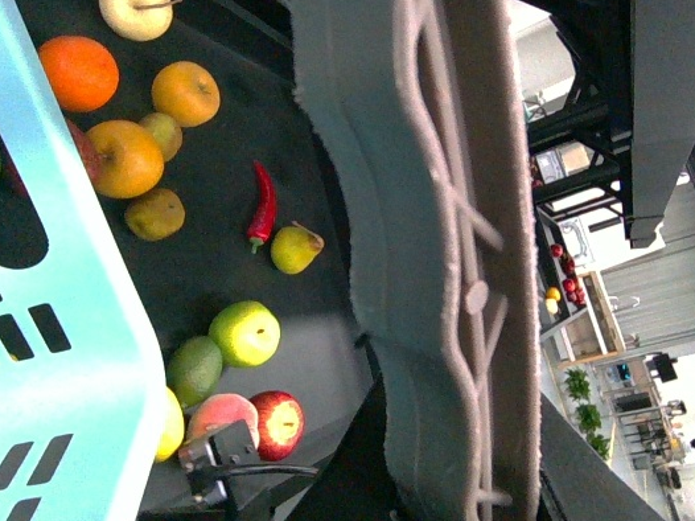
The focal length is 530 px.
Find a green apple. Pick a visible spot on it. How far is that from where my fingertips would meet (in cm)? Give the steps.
Where the fingertips would meet: at (443, 349), depth ≈ 10.2 cm
Green apple: at (245, 331), depth ≈ 61.9 cm
Forward = object depth - fingertip depth = 61.9 - 10.2 = 51.7 cm
Right of the fingertips ≈ -18.8 cm
Down from the fingertips ≈ 8.8 cm
Distance = sqrt(forward^2 + right^2 + down^2) = sqrt(51.7^2 + (-18.8)^2 + 8.8^2) = 55.7 cm
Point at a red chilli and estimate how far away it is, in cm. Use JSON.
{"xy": [262, 205], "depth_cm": 79.9}
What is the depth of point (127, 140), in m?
0.54
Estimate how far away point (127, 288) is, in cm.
21.2
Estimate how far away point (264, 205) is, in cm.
79.8
